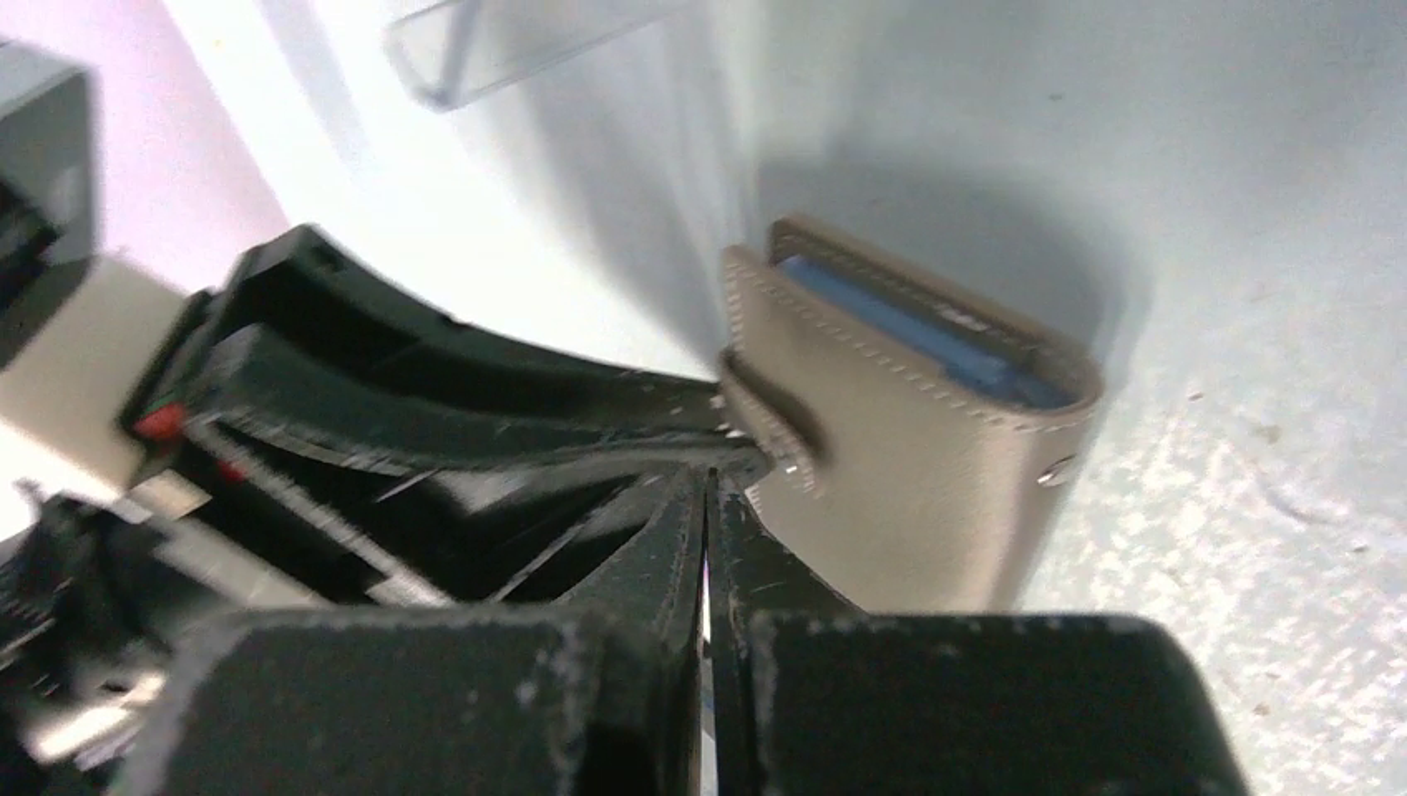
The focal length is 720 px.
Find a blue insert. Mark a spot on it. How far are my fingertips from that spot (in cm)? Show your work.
Where the fingertips would meet: at (706, 483), depth ≈ 14.9 cm
Blue insert: at (989, 373), depth ≈ 12.1 cm
Forward = object depth − fingertip depth = 12.1 − 14.9 = -2.8 cm
Right of the fingertips ≈ 4.8 cm
Down from the fingertips ≈ -2.2 cm
Distance = √(forward² + right² + down²) = √((-2.8)² + 4.8² + (-2.2)²) = 6.0 cm
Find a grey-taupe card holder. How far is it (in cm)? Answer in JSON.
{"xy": [916, 402], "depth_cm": 12.7}
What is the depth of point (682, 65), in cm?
14.4
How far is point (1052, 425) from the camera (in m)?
0.111
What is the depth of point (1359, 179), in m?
0.078
